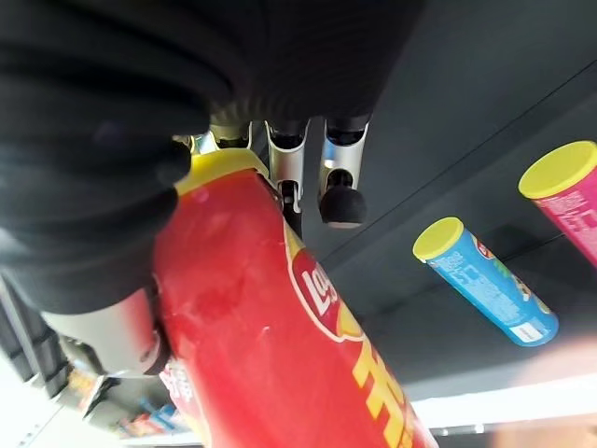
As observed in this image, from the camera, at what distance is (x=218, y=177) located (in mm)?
89

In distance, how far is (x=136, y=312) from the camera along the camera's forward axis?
7.4 centimetres

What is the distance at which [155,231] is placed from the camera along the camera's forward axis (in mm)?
64

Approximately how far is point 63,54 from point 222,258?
5.1 centimetres

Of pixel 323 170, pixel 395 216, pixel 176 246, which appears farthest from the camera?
pixel 395 216

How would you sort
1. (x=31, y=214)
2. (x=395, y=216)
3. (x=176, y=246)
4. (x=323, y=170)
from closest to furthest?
(x=31, y=214) → (x=176, y=246) → (x=323, y=170) → (x=395, y=216)

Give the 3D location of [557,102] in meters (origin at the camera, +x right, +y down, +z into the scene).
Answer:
(0.326, -0.162, 0.348)

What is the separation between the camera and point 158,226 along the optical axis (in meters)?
0.063

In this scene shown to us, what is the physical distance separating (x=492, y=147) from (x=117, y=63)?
490 millimetres

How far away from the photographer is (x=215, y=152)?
3.86 inches

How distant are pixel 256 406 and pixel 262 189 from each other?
64 mm

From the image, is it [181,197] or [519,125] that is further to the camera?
[519,125]

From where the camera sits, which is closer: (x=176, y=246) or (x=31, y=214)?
(x=31, y=214)

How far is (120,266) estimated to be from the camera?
6.6 cm

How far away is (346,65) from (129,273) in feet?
0.224

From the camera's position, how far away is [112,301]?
0.068m

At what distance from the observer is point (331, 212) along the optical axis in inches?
5.16

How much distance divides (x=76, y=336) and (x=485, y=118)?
1.593 feet

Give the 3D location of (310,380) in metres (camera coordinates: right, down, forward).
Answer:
(0.008, 0.041, 0.085)

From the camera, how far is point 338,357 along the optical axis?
0.299 feet

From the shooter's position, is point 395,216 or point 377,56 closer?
point 377,56

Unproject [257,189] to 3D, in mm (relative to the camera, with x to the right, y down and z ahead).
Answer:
(-8, -16, 94)

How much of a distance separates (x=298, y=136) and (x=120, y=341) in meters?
0.090
